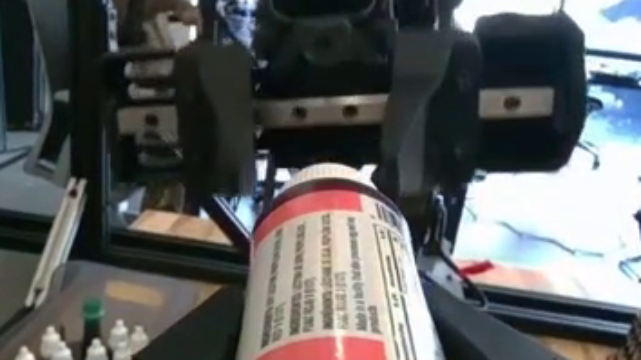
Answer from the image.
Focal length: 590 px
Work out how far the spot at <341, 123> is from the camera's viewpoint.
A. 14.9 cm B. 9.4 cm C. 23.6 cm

C

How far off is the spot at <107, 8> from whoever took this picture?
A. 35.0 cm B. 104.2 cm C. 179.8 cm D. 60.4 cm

D

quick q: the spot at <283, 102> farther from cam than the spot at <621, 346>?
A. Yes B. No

B

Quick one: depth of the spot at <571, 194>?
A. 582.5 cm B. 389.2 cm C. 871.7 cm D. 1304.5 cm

B

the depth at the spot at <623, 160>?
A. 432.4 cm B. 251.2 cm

A

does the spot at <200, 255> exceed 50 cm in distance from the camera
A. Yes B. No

A

